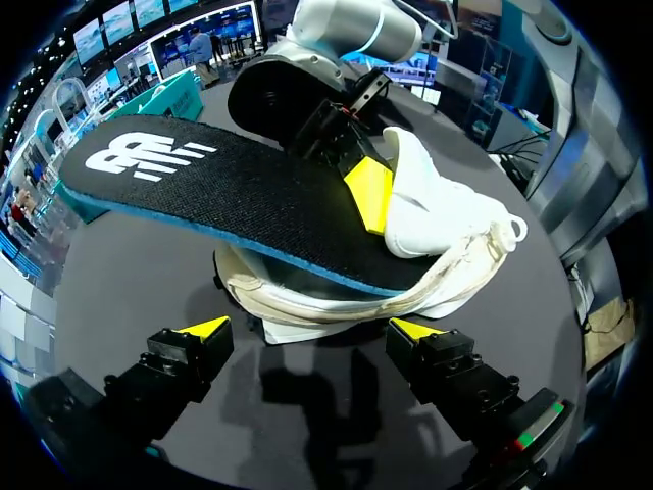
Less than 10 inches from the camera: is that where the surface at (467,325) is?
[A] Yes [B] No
[A] Yes
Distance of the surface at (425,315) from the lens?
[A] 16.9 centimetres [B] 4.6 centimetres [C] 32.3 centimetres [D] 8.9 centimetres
[A] 16.9 centimetres
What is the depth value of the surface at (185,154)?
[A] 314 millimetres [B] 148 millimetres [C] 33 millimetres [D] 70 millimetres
[D] 70 millimetres
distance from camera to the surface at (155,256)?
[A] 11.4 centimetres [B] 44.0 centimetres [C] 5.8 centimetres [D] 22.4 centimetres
[D] 22.4 centimetres
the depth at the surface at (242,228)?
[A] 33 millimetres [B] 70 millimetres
[B] 70 millimetres
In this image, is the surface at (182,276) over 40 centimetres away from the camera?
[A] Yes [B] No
[B] No
